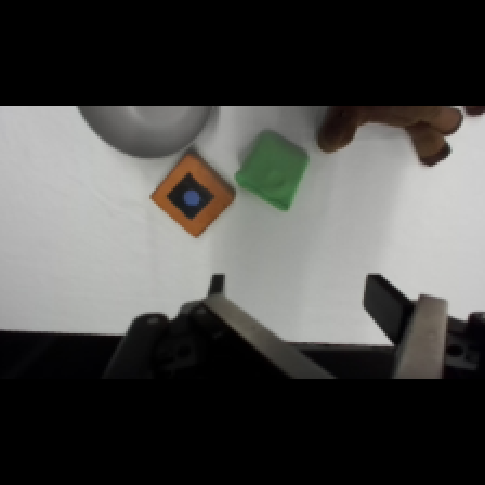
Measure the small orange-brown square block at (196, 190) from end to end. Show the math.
Real span: about 9.4 cm
Edges: (172, 217), (215, 171)
Span in the image = sqrt((215 - 172)^2 + (217 - 171)^2) = 63 px
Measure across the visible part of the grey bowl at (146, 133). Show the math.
Real span: about 13.1 cm
Edges: (96, 132), (200, 132)
Span in the image = 200 - 96 = 104 px
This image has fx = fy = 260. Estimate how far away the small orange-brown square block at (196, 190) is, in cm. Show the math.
Depth = focal length * real span / span in the image = 260 * 9.4 / 63 = 38.8 cm
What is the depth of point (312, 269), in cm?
45.3
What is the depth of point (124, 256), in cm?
45.6
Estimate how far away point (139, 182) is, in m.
0.411
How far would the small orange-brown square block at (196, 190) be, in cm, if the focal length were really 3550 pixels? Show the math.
Depth = focal length * real span / span in the image = 3550 * 9.4 / 63 = 529.7 cm
